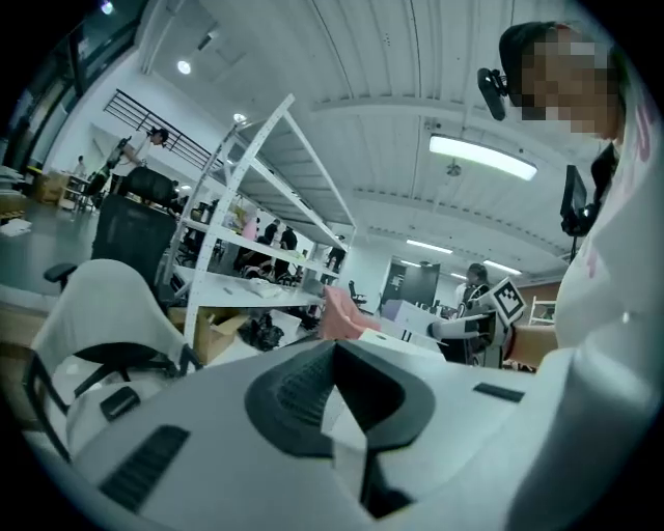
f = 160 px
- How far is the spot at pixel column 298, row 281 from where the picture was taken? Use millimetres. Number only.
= 2812
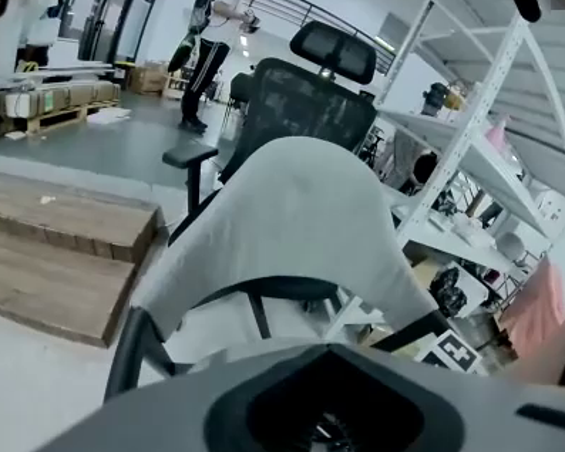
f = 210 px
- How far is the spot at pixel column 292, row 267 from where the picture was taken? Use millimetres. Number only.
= 412
